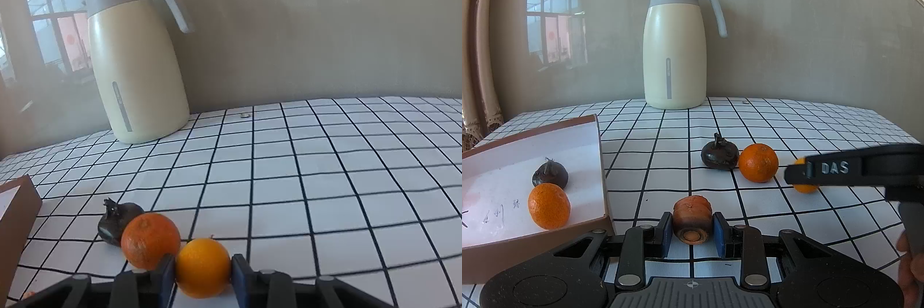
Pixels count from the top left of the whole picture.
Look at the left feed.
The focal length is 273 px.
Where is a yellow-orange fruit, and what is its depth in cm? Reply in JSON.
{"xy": [203, 267], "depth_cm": 12.8}
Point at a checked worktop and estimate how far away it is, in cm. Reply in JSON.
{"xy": [356, 203], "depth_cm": 20.2}
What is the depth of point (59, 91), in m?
0.50
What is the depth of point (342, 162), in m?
0.26
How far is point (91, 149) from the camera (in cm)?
44.9
